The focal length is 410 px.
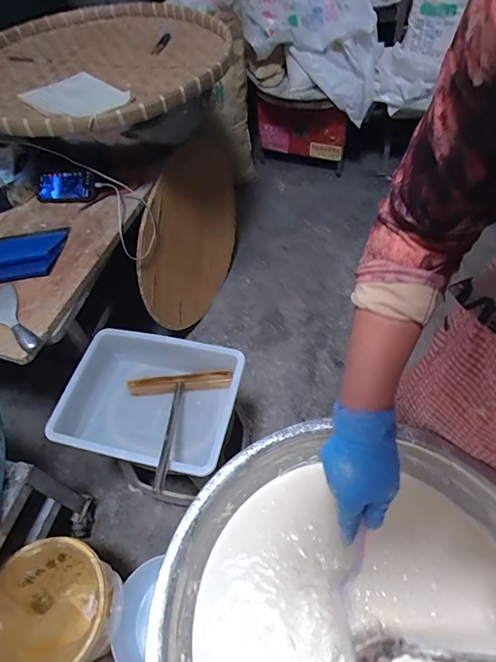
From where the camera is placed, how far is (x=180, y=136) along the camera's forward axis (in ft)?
3.85

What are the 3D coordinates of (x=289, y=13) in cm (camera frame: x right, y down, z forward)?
(14.8, -113.5, 147.8)

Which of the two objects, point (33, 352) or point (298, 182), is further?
point (298, 182)

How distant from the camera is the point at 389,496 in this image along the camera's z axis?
41.5cm

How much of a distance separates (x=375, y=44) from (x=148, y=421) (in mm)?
1501

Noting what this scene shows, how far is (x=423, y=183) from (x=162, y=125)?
91.3cm

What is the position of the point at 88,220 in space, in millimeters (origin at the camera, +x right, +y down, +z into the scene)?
(-397, -274, 1031)

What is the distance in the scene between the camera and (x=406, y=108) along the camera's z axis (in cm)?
153.3

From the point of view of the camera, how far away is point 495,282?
0.20 meters

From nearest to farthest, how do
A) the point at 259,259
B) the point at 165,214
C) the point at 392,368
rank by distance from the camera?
the point at 392,368 < the point at 165,214 < the point at 259,259

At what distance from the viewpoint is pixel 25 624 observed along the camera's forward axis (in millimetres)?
839

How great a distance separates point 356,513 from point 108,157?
109.7cm

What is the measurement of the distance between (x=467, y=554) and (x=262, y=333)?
93.1cm

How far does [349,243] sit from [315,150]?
457 millimetres

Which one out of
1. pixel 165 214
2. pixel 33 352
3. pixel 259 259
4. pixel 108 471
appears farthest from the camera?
pixel 259 259

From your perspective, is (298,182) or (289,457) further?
(298,182)

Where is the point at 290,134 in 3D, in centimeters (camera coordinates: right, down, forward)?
(18.4, -84.4, 177.8)

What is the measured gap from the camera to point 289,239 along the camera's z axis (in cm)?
171.7

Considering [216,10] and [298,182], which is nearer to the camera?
[216,10]

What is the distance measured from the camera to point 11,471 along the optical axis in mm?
872

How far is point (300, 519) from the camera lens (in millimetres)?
676

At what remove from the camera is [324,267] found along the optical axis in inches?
62.47

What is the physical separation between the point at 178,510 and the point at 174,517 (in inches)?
0.77
